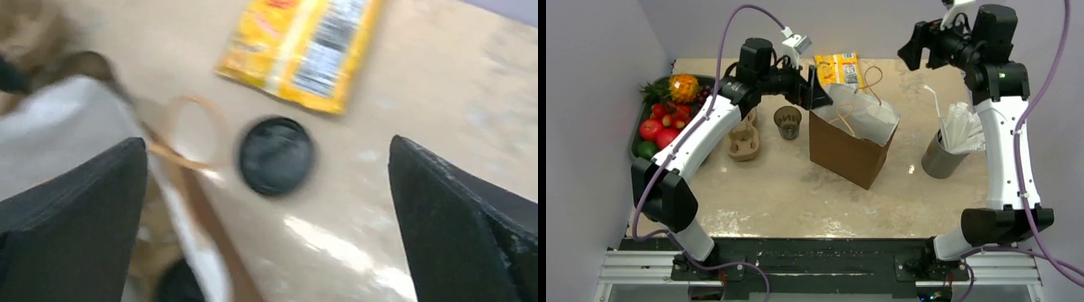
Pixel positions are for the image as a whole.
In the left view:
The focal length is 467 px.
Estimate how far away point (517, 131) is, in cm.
54.6
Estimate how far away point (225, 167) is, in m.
0.567
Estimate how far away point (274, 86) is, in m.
0.578
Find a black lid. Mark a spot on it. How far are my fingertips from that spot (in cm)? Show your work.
Where the fingertips would meet: at (267, 147), depth ≈ 14.9 cm
Black lid: at (276, 155), depth ≈ 54.7 cm
Forward = object depth - fingertip depth = 54.7 - 14.9 = 39.8 cm
Right of the fingertips ≈ 0.6 cm
Down from the fingertips ≈ 5.7 cm
Straight-line distance = sqrt(forward^2 + right^2 + down^2) = sqrt(39.8^2 + 0.6^2 + 5.7^2) = 40.2 cm
